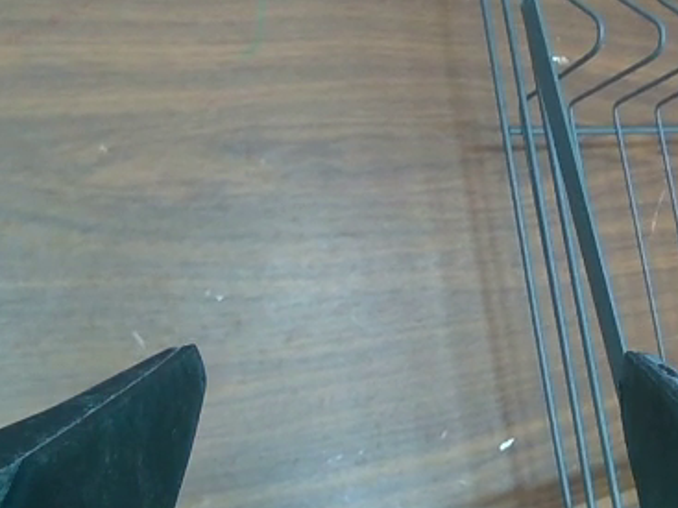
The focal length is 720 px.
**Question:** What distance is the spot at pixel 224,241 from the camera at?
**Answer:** 318 mm.

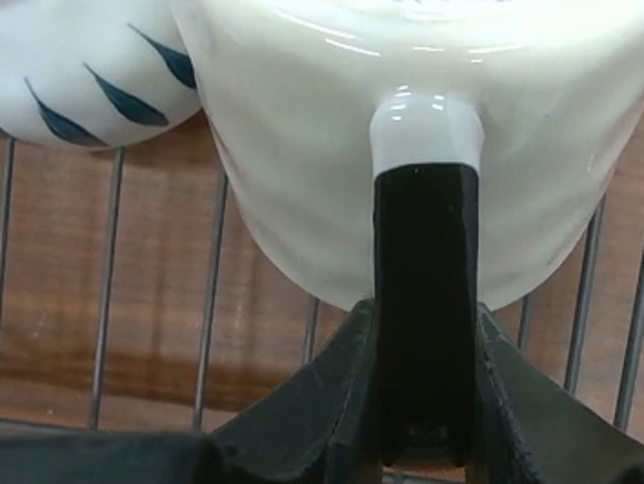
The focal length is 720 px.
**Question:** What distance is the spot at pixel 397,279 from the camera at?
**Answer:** 97 mm.

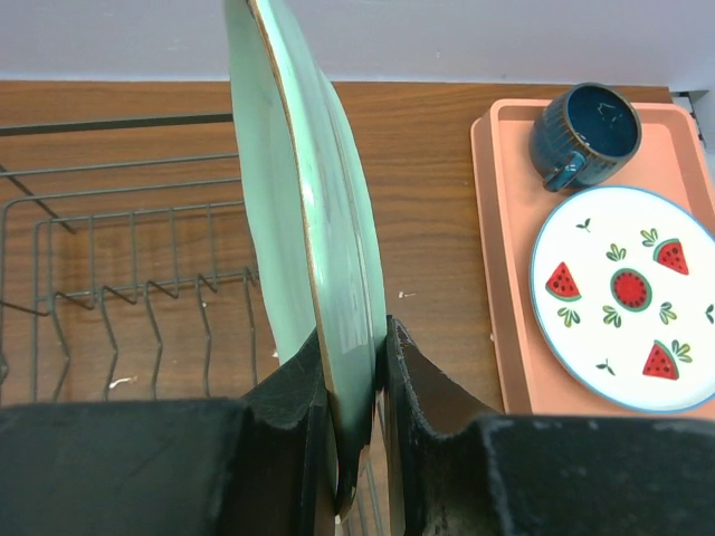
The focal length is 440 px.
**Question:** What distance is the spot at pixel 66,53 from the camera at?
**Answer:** 375 mm.

